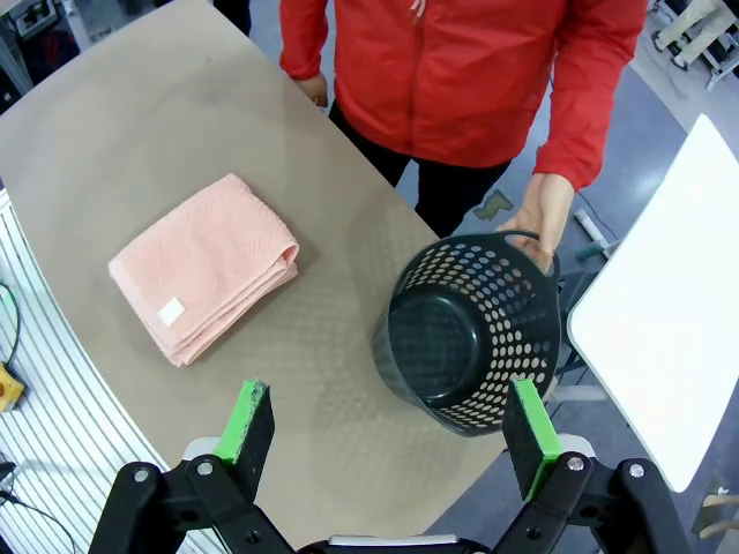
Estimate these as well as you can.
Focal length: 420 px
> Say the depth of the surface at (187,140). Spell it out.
sixty-nine centimetres
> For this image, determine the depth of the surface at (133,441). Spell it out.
sixty-seven centimetres
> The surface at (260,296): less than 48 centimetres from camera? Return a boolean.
false
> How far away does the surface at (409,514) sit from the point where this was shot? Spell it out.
sixty-two centimetres
